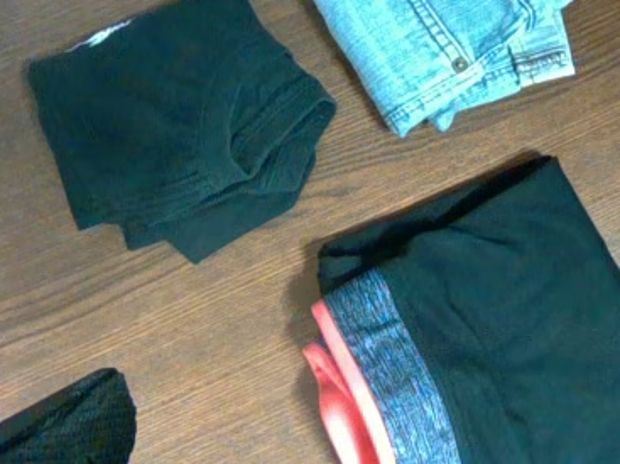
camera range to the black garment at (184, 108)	33.8 centimeters
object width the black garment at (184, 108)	16.3 centimeters
